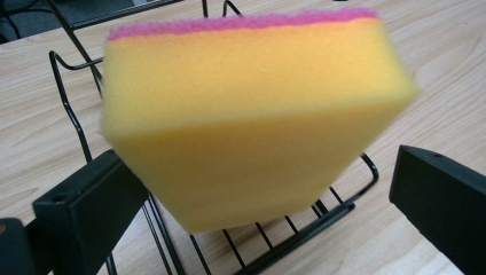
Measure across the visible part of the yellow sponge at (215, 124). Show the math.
Real size ~ 6.7 cm
Edges: (103, 134), (402, 110)
Apparent size = sqrt((402 - 103)**2 + (134 - 110)**2) = 300 px
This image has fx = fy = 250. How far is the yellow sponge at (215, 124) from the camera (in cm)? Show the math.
Depth = focal length * real size / apparent size = 250 * 6.7 / 300 = 5.6 cm
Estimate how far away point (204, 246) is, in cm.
16.8
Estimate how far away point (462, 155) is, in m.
0.209
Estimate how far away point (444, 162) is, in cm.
7.3
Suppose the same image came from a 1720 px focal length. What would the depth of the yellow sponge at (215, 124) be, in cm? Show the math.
Depth = focal length * real size / apparent size = 1720 * 6.7 / 300 = 38.4 cm
